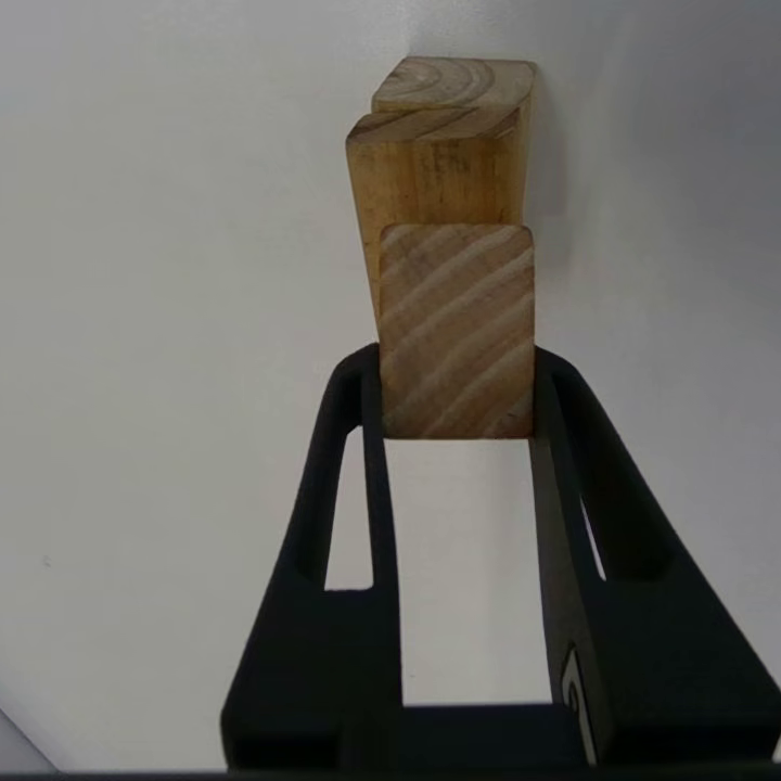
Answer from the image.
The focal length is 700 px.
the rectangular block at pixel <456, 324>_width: 23mm.
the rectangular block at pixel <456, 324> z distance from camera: 103mm.
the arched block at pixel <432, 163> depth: 118mm.
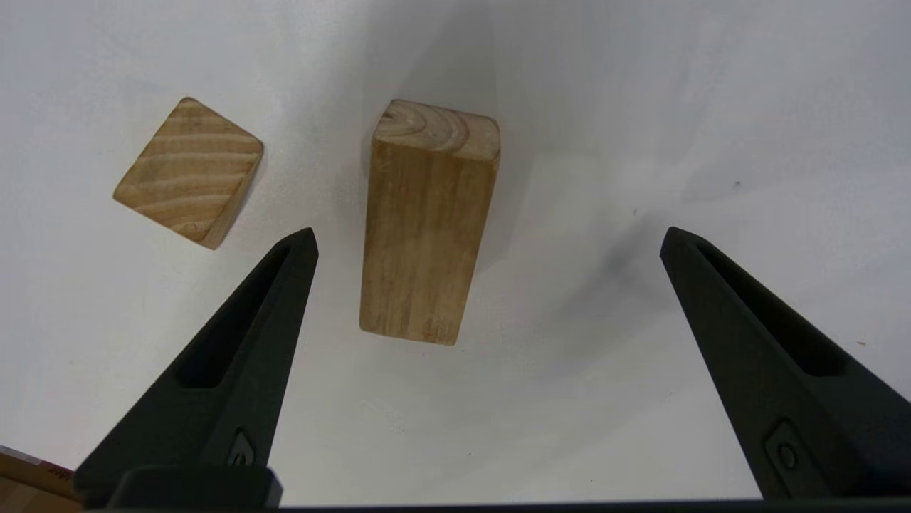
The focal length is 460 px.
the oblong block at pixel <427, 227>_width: 29mm.
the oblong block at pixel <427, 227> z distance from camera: 113mm.
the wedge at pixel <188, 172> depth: 128mm.
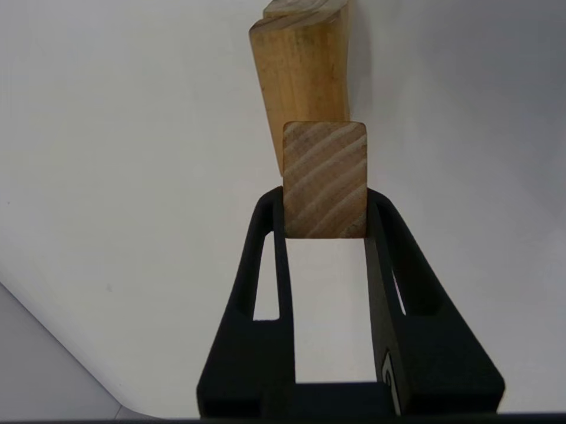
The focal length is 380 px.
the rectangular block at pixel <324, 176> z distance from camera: 110mm.
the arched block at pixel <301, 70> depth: 125mm.
